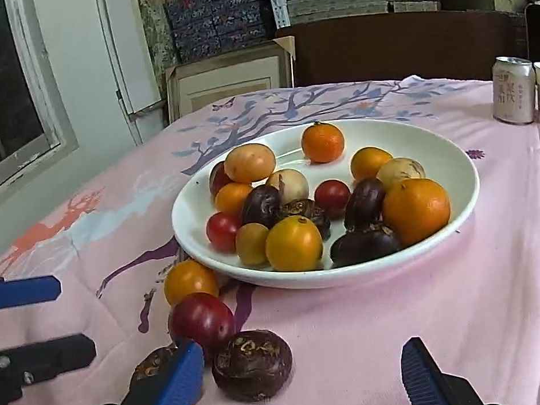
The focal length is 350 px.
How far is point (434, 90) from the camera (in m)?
0.547
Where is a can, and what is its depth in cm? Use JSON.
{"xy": [512, 90], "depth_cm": 37.8}
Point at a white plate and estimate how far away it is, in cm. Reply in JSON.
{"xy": [462, 167], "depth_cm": 26.6}
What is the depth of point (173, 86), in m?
1.430
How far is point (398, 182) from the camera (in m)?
0.247
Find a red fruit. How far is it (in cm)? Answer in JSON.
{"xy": [202, 319], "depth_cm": 18.5}
